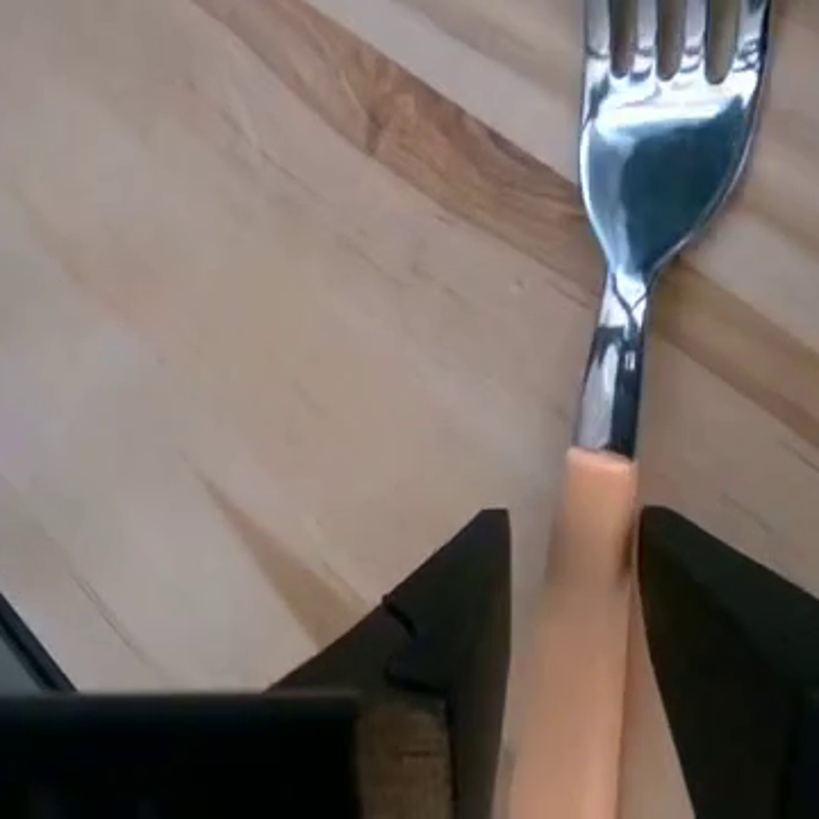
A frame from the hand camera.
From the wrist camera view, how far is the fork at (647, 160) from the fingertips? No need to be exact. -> 2 in.
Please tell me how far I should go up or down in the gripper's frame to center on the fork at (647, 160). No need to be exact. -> 2 in up.
